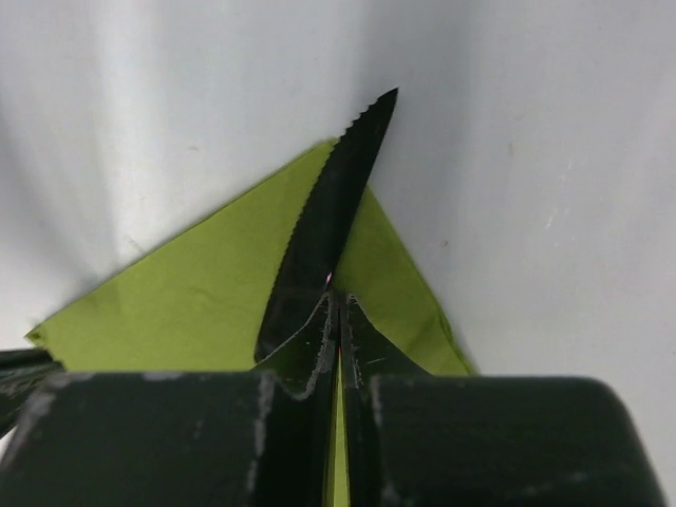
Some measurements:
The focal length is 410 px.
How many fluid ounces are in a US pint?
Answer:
16 US fluid ounces
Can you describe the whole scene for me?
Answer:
A green piece of cloth or paper, with one corner pointing up, lies on a whitish surface with soft shadows. A black knife with a serrated edge rests across it, its tip extending past the green edge. The dark jaws of a gripper fill the bottom of the view, and another dark object pokes in at the left edge.
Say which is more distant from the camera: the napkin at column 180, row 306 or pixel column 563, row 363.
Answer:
The napkin at column 180, row 306
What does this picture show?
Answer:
A dark gripper is positioned over a black serrated knife lying on a green cloth or napkin on a pale surface.
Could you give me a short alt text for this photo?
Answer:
Gripper above black knife on green napkin
